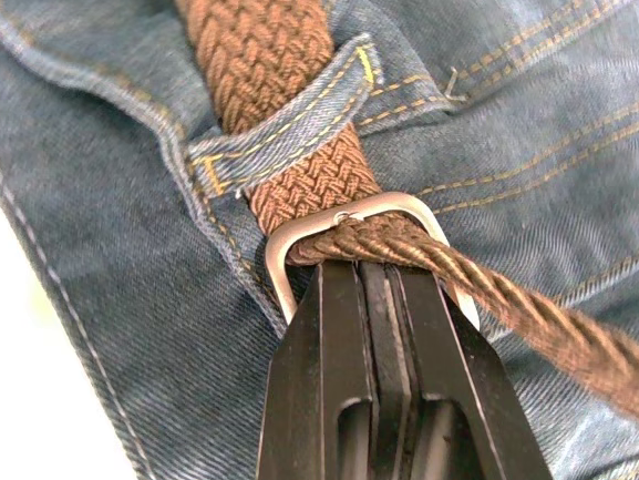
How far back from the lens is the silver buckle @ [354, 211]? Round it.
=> 9 cm.
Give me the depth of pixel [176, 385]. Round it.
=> 9 cm.
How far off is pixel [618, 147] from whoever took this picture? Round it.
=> 12 cm.
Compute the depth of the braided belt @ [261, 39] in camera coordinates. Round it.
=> 9 cm.
